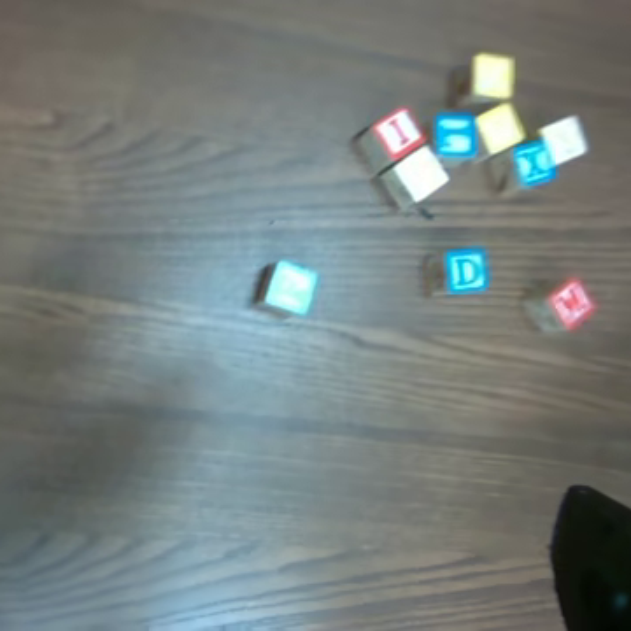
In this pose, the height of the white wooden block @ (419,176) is 3cm.
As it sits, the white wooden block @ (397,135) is 3cm tall.
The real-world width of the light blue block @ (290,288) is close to 3cm.
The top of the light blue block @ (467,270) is 3cm above the work surface.
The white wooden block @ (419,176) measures 4cm across.
